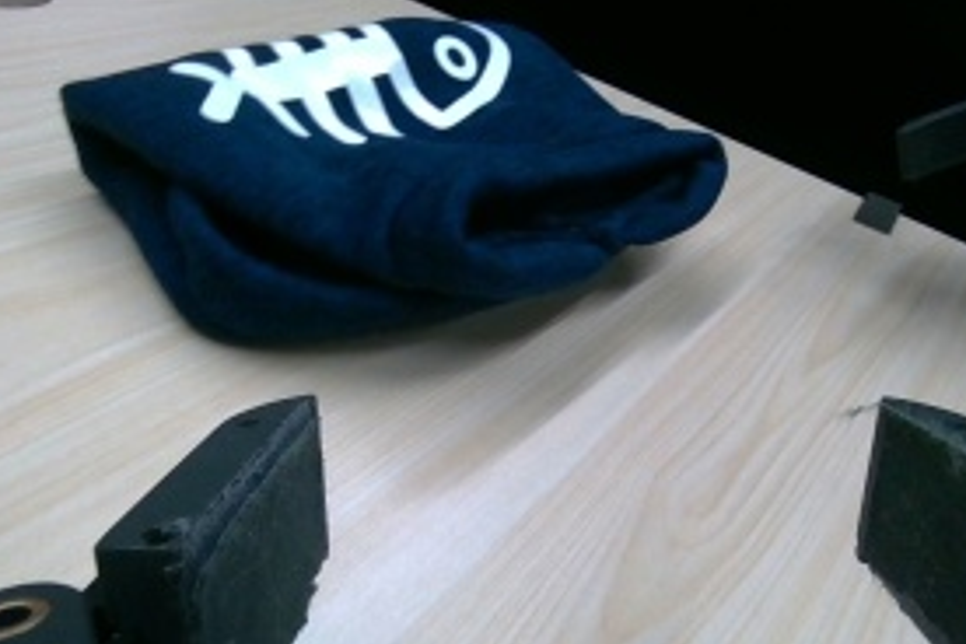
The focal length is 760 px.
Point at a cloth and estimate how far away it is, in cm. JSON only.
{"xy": [372, 176], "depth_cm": 23.0}
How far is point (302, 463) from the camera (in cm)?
8.6
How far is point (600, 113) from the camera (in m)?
0.31
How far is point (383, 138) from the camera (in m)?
0.28
